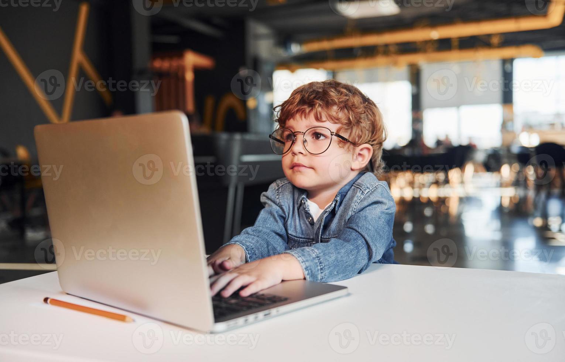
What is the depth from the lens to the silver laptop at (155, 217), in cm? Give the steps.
Edges: (60, 287), (348, 289)
Real size across the view ≈ 31.3 cm
Apparent size = √((348 - 60)² + (289 - 287)²) = 288 px
Focal length ≈ 490 px
Distance from the camera = focal length × real size / apparent size = 490 × 31.3 / 288 = 53.3 cm
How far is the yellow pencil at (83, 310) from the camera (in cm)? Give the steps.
Edges: (43, 300), (133, 320)
Real size across the view ≈ 11.0 cm
Apparent size = √((133 - 43)² + (320 - 300)²) = 92 px
Distance from the camera = focal length × real size / apparent size = 490 × 11.0 / 92 = 58.6 cm
